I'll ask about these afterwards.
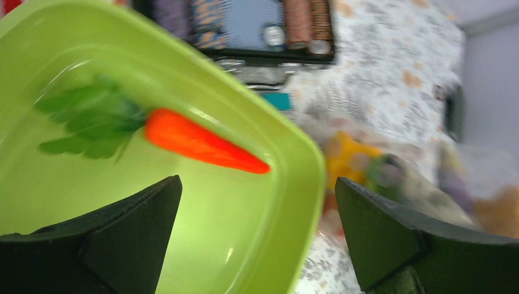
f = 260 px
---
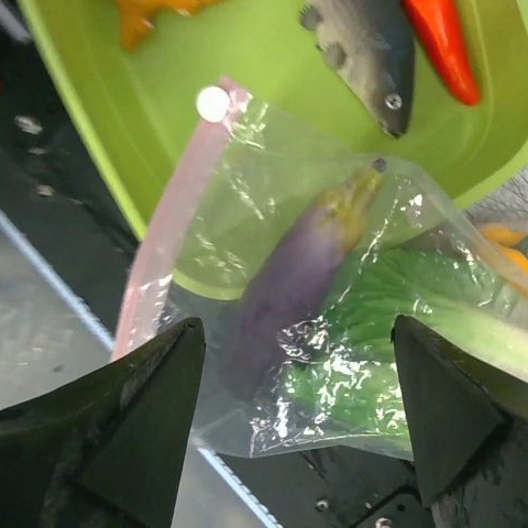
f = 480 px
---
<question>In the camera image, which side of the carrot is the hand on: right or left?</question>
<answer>left</answer>
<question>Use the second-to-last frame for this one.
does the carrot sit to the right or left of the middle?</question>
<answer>left</answer>
